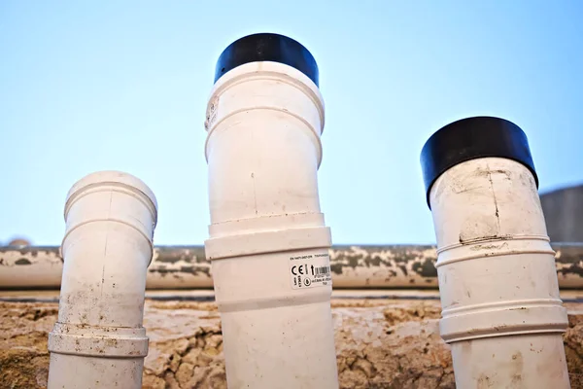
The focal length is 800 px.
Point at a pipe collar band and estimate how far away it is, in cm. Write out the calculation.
Position in the image: (503, 319)
Endpoints: (439, 325), (565, 313)
Size in pixels = sqrt((565 - 439)^2 + (325 - 313)^2) = 127 px
Actual size ≈ 13.6 cm
Depth = focal length * actual size / size in pixels = 800 * 13.6 / 127 = 85.7 cm
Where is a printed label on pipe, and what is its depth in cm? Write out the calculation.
Position in the image: (310, 270)
Endpoints: (290, 274), (329, 267)
Size in pixels = sqrt((329 - 290)^2 + (274 - 267)^2) = 40 px
Actual size ≈ 4.2 cm
Depth = focal length * actual size / size in pixels = 800 * 4.2 / 40 = 84.0 cm
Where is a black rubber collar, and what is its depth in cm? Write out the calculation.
Position in the image: (473, 146)
Endpoints: (421, 157), (526, 136)
Size in pixels = sqrt((526 - 421)^2 + (157 - 136)^2) = 107 px
Actual size ≈ 12.3 cm
Depth = focal length * actual size / size in pixels = 800 * 12.3 / 107 = 92.0 cm
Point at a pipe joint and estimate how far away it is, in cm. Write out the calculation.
Position in the image: (98, 340)
Endpoints: (49, 338), (147, 343)
Size in pixels = sqrt((147 - 49)^2 + (343 - 338)^2) = 98 px
Actual size ≈ 11.1 cm
Depth = focal length * actual size / size in pixels = 800 * 11.1 / 98 = 90.6 cm
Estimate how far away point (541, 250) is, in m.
0.882
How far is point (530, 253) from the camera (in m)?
0.876
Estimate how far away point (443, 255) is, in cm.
92.3
